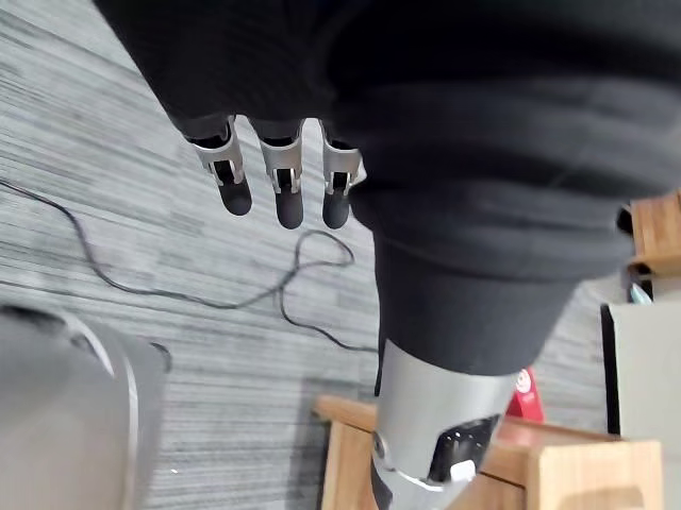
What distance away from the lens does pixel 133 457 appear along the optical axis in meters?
0.188

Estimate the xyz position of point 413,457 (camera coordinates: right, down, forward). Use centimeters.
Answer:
(1.6, 4.8, 8.1)

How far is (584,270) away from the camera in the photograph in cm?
5.9

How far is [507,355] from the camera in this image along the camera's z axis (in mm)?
65

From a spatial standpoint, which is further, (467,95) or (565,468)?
(565,468)

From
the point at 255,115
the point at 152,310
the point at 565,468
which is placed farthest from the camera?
the point at 152,310

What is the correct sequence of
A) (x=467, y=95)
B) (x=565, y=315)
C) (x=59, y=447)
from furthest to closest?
(x=565, y=315), (x=59, y=447), (x=467, y=95)

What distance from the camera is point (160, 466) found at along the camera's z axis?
50.6 cm

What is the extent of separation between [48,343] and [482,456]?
0.726 ft

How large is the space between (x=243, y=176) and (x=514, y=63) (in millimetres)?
143

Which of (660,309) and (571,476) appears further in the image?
(660,309)

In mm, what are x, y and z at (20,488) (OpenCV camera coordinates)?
(-154, 104, 146)

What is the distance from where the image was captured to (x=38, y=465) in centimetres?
15.1

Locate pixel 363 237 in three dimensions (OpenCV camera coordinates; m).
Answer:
(0.035, -0.071, 0.782)

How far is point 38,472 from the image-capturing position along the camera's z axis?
150mm

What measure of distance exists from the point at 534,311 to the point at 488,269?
0.019m

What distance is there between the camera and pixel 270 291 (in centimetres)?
64.7

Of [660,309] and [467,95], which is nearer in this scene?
[467,95]

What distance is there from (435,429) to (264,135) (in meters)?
0.127

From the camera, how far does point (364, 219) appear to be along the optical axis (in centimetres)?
6.5

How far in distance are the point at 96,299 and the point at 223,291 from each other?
188 millimetres

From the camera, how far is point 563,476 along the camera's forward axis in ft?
1.040
